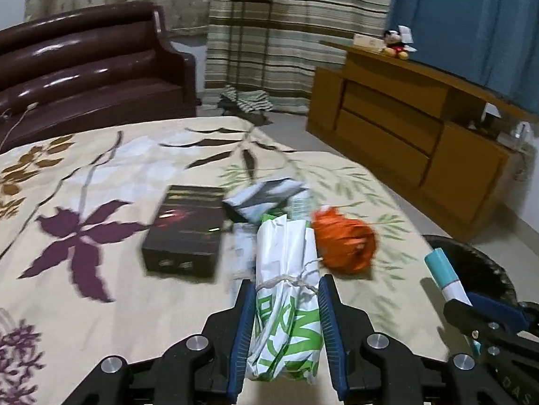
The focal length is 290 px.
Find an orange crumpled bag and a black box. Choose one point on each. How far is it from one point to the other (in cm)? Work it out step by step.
Orange crumpled bag: at (343, 244), depth: about 20.6 cm
Black box: at (184, 239), depth: about 19.6 cm
Offset across the image: about 11.4 cm
Depth offset = 20.6 - 19.6 = 1.0 cm
Total distance = sqrt(offset across the image^2 + depth offset^2) = sqrt(11.4^2 + 1.0^2) = 11.4 cm
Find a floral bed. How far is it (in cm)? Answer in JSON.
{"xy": [48, 277], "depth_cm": 16.6}
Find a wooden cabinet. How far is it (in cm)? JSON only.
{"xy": [414, 136], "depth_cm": 127.9}
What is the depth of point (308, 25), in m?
1.83
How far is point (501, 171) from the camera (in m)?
0.95
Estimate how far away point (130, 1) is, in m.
1.50
